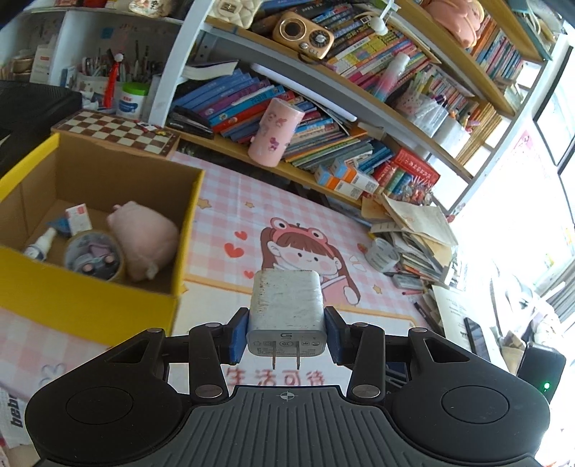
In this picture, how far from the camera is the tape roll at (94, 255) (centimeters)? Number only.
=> 25.1
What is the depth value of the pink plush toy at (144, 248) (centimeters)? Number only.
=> 27.1
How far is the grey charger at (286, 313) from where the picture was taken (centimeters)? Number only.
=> 12.7
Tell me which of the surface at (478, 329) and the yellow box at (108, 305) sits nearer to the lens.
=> yellow box at (108, 305)
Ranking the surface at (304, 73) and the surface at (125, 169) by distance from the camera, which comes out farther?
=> surface at (304, 73)
